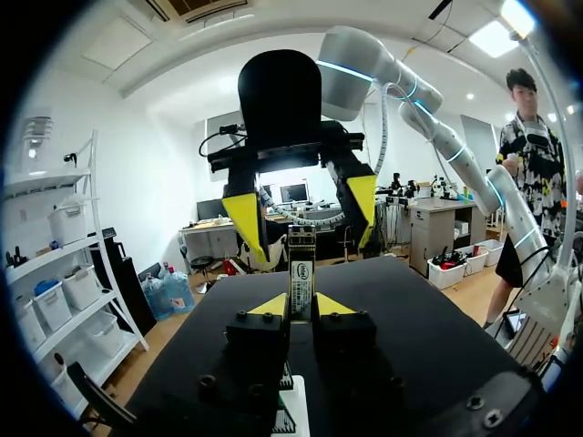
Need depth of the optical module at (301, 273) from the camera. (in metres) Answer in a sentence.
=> In this image, the depth of the optical module at (301, 273) is roughly 0.11 m.
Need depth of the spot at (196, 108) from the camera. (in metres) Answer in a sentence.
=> In this image, the depth of the spot at (196, 108) is roughly 2.41 m.
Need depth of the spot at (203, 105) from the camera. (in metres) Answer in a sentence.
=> In this image, the depth of the spot at (203, 105) is roughly 2.40 m.
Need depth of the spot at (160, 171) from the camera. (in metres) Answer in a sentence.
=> In this image, the depth of the spot at (160, 171) is roughly 2.13 m.
